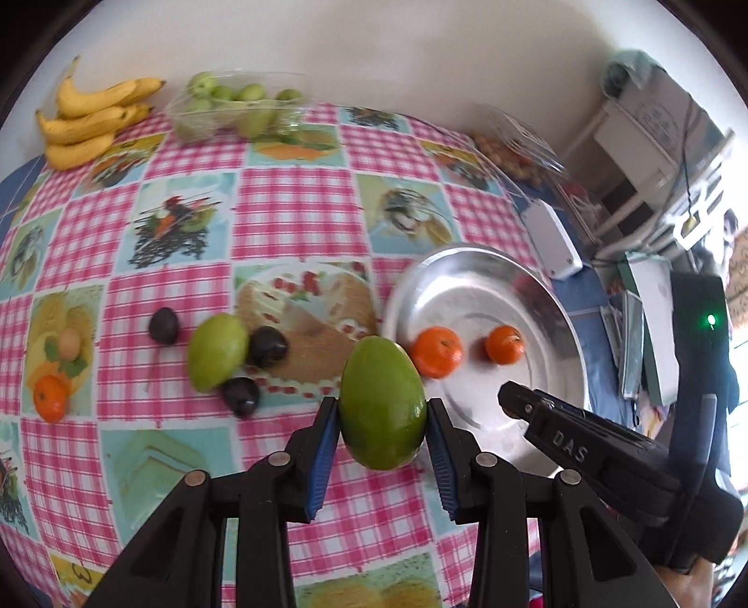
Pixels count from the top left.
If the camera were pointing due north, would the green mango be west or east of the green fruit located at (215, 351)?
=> east
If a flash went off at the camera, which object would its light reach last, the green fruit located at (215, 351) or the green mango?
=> the green fruit
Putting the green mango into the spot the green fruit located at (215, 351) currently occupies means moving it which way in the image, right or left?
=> left
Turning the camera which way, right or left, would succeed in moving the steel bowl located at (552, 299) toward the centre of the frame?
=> right
